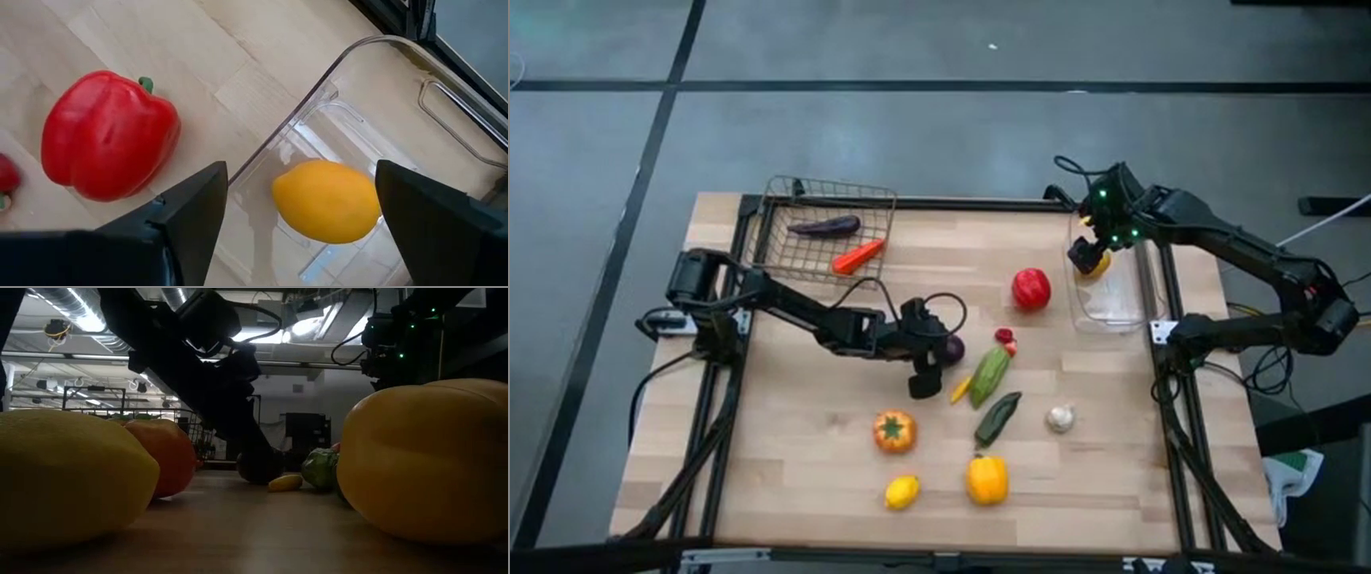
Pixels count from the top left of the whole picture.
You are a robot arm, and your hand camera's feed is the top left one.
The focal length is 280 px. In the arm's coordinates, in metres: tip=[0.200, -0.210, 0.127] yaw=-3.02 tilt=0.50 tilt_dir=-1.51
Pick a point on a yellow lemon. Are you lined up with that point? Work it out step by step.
Yellow lemon: pixel (326, 201)
Spot straight below the gripper: (283, 175)
Error right in the picture ~ 0.027 m
Error up in the picture ~ -0.016 m
Picture right, in the arm's axes = (cos(yaw), sin(yaw)) = (cos(-3.02), sin(-3.02)) = (-0.993, -0.121)
Picture up, in the arm's axes = (-sin(yaw), cos(yaw)) = (0.121, -0.993)
Move = error right * picture right + error up * picture up = 0.027 * (-0.993, -0.121) + (-0.016) * (0.121, -0.993) = (-0.029, 0.013) m
Goal = tip + move = (0.200, -0.210) + (-0.029, 0.013) = (0.171, -0.197) m
Length of the move = sqrt((-0.029)**2 + 0.013**2) = 0.032 m
Lined up (within 0.02 m)? 0.032 >= 0.02, so no
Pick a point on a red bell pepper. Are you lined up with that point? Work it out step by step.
Red bell pepper: pixel (108, 136)
Spot straight below the gripper: (283, 175)
Error right in the picture ~ -0.107 m
Error up in the picture ~ 0.023 m
Picture right, in the arm's axes = (cos(yaw), sin(yaw)) = (cos(-3.02), sin(-3.02)) = (-0.993, -0.121)
Picture up, in the arm's axes = (-sin(yaw), cos(yaw)) = (0.121, -0.993)
Move = error right * picture right + error up * picture up = -0.107 * (-0.993, -0.121) + 0.023 * (0.121, -0.993) = (0.109, -0.010) m
Goal = tip + move = (0.200, -0.210) + (0.109, -0.010) = (0.309, -0.220) m
Length of the move = sqrt(0.109**2 + (-0.010)**2) = 0.109 m
Lined up (within 0.02 m)? 0.109 >= 0.02, so no
